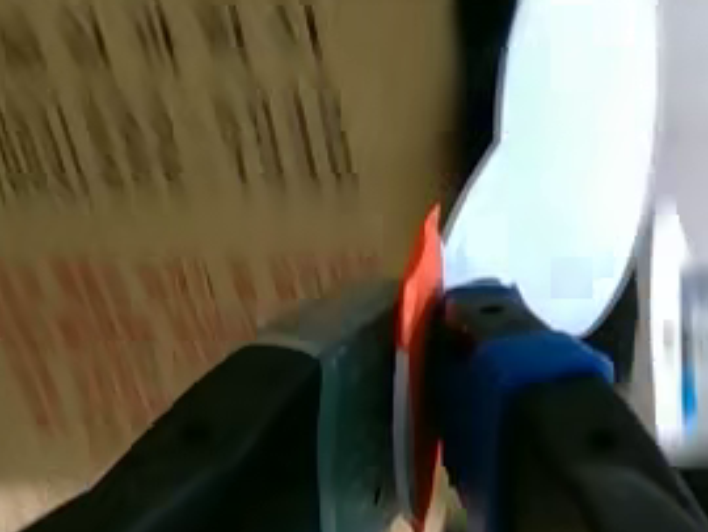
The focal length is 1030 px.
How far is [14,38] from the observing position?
148 mm

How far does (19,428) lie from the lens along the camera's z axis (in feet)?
0.62

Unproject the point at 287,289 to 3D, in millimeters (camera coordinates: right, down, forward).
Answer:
(-9, 3, 152)

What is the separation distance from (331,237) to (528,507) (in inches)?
2.48

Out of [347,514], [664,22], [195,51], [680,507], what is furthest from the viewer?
[664,22]

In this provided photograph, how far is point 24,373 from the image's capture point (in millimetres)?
181

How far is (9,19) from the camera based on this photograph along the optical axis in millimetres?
147

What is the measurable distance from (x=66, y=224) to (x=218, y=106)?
0.04 m

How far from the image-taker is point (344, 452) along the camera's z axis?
0.10 meters

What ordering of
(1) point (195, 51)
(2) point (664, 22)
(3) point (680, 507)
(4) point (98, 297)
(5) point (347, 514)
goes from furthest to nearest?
(2) point (664, 22)
(4) point (98, 297)
(1) point (195, 51)
(5) point (347, 514)
(3) point (680, 507)

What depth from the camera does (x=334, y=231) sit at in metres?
0.14

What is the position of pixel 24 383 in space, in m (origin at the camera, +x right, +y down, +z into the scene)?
(-0.054, 0.020, 0.182)

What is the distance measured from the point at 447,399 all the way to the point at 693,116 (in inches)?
90.68

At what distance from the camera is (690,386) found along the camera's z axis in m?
2.31

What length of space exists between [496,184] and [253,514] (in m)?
0.07

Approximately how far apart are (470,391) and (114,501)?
38 millimetres

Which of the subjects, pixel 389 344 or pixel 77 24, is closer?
pixel 389 344

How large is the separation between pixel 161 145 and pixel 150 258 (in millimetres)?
19

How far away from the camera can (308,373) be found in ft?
0.30

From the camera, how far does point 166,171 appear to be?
15.0cm

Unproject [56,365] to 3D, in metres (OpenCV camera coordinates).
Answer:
(-0.048, 0.016, 0.177)

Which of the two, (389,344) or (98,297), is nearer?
(389,344)

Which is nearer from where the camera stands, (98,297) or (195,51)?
(195,51)
